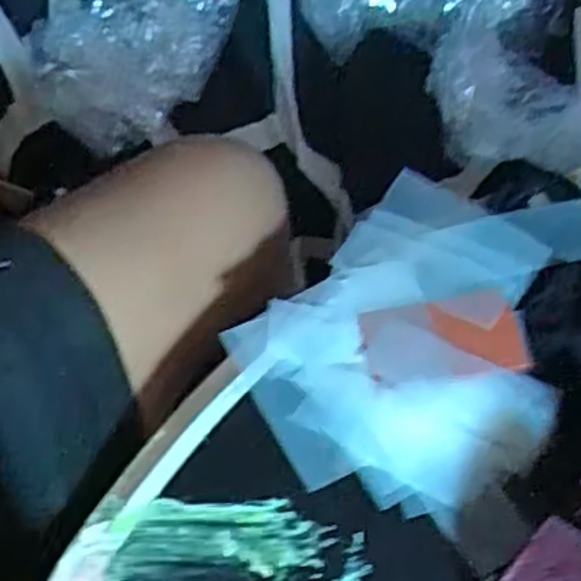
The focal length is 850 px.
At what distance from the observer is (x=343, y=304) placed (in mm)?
481

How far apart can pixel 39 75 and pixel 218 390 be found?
565mm

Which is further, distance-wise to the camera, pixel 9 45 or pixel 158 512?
pixel 9 45

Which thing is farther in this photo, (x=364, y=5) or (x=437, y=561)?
(x=364, y=5)

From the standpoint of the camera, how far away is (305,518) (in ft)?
1.365

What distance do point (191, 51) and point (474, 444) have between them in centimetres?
65.0

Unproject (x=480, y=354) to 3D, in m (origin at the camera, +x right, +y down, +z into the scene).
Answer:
(0.104, 0.035, 0.464)

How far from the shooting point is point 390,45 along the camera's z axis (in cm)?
99.7

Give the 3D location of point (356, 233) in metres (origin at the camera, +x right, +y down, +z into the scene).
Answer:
(0.040, -0.034, 0.515)

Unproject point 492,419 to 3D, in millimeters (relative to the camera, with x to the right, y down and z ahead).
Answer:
(105, 67, 439)

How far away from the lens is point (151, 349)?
533 mm

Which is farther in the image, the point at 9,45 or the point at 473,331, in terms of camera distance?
the point at 9,45

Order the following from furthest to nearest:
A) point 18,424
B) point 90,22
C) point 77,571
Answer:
1. point 90,22
2. point 18,424
3. point 77,571

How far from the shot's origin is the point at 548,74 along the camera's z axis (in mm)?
931

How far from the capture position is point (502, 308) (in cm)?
47.9

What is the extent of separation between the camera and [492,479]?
0.422 m

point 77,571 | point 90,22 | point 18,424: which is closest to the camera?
point 77,571

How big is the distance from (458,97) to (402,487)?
1.928 ft

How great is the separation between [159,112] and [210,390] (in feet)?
1.806

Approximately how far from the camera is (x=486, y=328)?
47.3cm

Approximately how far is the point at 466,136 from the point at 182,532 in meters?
0.627

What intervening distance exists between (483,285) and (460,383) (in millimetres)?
65

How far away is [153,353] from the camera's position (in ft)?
1.753
